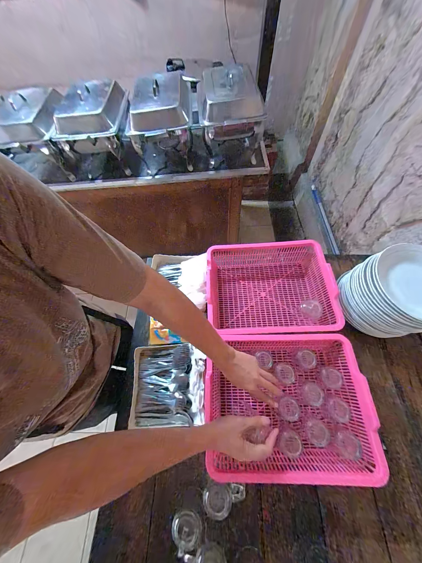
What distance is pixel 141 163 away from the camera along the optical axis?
0.840 metres

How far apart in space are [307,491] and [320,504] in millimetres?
33

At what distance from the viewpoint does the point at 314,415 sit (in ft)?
1.577

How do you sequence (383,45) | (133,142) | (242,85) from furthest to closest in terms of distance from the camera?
(383,45)
(133,142)
(242,85)

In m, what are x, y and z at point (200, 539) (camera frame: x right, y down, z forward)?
(-0.022, 0.548, 0.410)

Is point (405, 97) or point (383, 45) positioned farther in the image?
point (383, 45)

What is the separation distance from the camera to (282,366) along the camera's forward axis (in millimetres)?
521

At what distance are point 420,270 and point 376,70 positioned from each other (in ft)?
4.090

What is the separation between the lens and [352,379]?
48.2cm

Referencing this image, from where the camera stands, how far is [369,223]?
1093mm

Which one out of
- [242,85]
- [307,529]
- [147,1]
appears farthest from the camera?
[147,1]

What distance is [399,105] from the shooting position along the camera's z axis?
90.8 cm

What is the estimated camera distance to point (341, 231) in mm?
1347

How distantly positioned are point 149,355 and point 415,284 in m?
0.788

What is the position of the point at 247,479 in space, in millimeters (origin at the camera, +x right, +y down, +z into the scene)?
(79, 431, 420)

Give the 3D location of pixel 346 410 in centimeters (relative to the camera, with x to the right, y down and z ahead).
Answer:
(32.1, 30.8, 45.9)

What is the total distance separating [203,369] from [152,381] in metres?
0.165

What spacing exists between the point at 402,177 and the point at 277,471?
1253 millimetres

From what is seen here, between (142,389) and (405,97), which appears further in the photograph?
(405,97)

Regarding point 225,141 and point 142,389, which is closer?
point 142,389

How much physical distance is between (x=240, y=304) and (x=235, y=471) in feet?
1.421

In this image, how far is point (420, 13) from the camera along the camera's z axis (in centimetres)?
77.4

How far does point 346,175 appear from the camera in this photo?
1.272 meters
